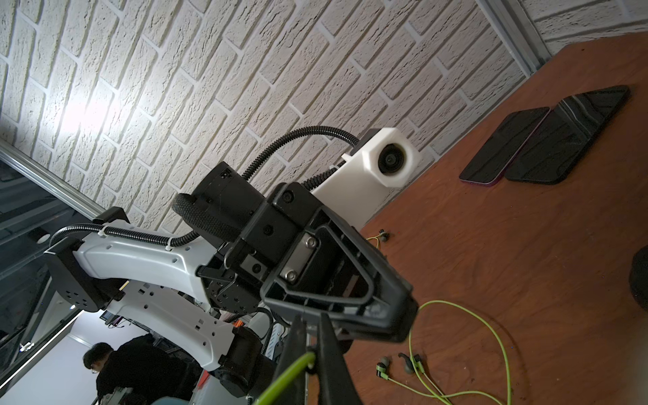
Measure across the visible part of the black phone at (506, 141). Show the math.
Real size ≈ 14.6 cm
Edge pixels: (474, 183), (533, 108)
Size in the image = √((533 - 474)² + (183 - 108)²) = 95 px
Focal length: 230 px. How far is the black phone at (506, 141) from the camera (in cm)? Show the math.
Distance = focal length · real size / size in the image = 230 · 14.6 / 95 = 35.3 cm
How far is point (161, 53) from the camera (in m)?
0.521
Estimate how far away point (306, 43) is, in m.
0.508
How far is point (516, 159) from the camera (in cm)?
33.6
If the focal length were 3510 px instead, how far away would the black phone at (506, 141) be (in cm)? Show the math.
Distance = focal length · real size / size in the image = 3510 · 14.6 / 95 = 539.4 cm
